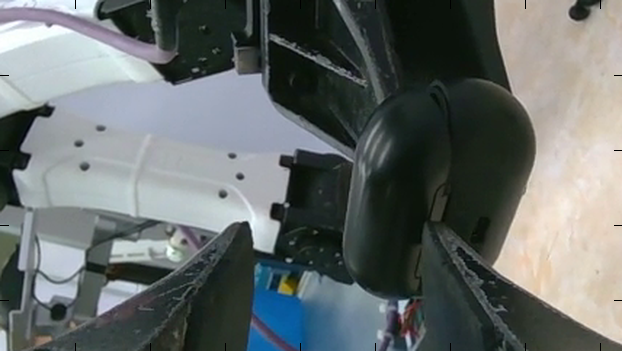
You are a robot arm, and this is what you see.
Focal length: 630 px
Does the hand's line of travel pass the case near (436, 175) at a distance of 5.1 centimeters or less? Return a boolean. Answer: true
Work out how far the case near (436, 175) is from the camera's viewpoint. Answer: approximately 13.7 centimeters
